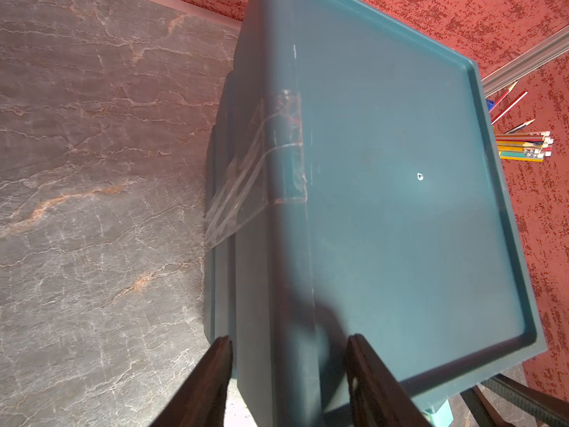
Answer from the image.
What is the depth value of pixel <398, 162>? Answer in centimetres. Somewhere near 13.5 centimetres.
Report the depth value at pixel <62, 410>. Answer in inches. Roughly 8.6 inches from the viewpoint.
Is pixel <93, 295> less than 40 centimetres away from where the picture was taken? Yes.
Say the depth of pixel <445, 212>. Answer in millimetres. Around 144 millimetres.
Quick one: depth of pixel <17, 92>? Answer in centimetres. 24.9 centimetres from the camera.
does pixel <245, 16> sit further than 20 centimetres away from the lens No.
